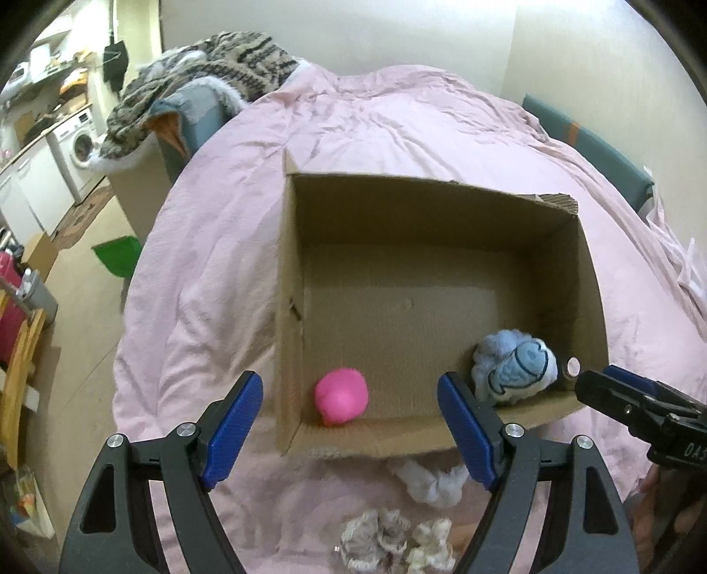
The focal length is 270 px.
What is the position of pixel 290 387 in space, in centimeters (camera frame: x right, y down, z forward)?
(-4.0, 5.9, 17.4)

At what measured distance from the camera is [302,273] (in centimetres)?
26.1

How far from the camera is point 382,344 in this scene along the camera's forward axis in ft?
0.82

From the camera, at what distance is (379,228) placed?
24.9 centimetres

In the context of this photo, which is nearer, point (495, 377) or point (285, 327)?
point (285, 327)

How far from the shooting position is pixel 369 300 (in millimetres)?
262

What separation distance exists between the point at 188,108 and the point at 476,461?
55.5 cm

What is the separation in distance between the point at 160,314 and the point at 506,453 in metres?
0.33

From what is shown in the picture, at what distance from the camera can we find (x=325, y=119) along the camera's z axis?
0.62 meters

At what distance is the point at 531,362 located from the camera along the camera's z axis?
0.19 metres

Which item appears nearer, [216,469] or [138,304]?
[216,469]

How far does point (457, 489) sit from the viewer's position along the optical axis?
16.4 cm

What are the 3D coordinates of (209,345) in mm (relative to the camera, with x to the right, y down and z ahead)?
(-145, 47, 252)

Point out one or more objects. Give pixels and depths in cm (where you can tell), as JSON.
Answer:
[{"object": "pink soft toy", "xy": [341, 396], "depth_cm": 20.1}, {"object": "open cardboard box", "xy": [292, 274]}, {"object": "light blue fluffy toy", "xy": [515, 373], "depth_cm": 19.5}]

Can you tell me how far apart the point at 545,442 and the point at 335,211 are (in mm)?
211

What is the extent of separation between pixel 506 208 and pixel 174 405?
0.36 meters

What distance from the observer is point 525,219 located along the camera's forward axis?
0.717 feet

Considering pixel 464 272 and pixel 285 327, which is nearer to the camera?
pixel 285 327
